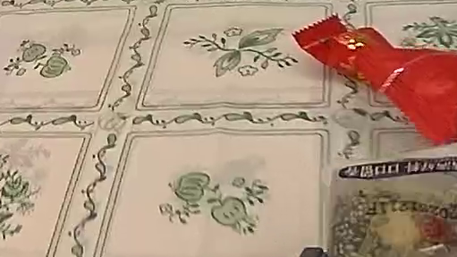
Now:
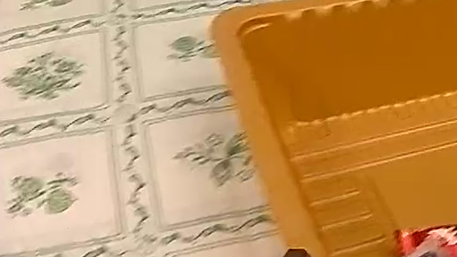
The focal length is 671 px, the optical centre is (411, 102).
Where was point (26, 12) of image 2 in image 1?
out of view
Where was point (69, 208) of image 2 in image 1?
out of view
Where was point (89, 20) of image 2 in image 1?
out of view
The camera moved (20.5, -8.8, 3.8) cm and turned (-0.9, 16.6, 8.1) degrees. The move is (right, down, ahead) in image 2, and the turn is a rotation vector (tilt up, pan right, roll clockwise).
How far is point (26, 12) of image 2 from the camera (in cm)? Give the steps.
Match in image 1: out of view, so can't triangulate
Estimated depth ≈ 39.4 cm
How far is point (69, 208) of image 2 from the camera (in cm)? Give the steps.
Match in image 1: out of view, so can't triangulate
Estimated depth ≈ 29.1 cm
